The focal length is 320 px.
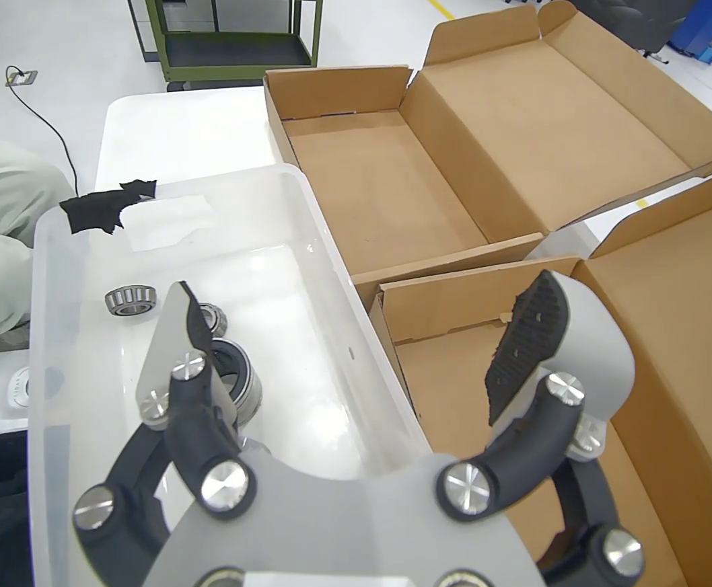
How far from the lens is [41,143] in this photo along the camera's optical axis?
1091mm

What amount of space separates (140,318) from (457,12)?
305.9cm

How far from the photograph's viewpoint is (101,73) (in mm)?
1317

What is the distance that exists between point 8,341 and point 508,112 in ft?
2.993

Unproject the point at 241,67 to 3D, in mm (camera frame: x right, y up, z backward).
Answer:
(-486, 946, -1253)

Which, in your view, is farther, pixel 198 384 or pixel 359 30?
pixel 359 30

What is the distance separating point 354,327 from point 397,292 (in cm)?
5.3

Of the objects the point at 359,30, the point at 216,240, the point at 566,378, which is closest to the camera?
the point at 566,378

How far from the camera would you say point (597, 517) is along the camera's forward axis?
0.228ft

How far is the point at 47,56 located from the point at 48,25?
1.175 ft

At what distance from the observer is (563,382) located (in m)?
0.077

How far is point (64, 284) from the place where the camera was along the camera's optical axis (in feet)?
0.744

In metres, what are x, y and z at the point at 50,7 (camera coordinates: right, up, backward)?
(-1.763, 1.628, -1.537)

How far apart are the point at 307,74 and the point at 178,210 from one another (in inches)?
10.30

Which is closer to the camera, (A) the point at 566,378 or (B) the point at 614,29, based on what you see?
(A) the point at 566,378

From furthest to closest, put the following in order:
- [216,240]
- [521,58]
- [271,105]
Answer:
[521,58] > [271,105] > [216,240]

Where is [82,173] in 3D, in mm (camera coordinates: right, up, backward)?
(-961, 418, -1062)

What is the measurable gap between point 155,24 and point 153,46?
386 mm

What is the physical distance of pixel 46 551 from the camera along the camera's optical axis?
5.73 inches

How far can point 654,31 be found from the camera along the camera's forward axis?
84.80 inches

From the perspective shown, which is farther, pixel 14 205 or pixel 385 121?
pixel 14 205

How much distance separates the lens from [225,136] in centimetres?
40.9

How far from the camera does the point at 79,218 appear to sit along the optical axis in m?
0.230
